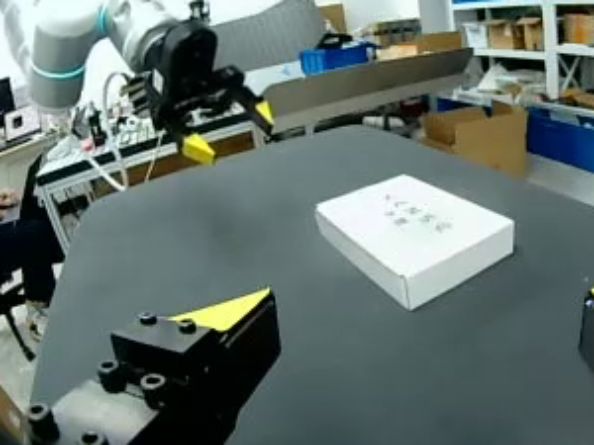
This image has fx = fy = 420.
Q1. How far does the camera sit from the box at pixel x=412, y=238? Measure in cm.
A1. 40.7 cm

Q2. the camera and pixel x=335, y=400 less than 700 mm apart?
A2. yes

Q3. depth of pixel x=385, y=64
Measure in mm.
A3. 2052 mm

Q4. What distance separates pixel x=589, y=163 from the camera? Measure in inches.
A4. 77.5 in

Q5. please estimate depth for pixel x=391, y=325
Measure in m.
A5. 0.360 m

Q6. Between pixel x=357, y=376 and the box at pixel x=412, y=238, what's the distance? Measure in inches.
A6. 6.2 in

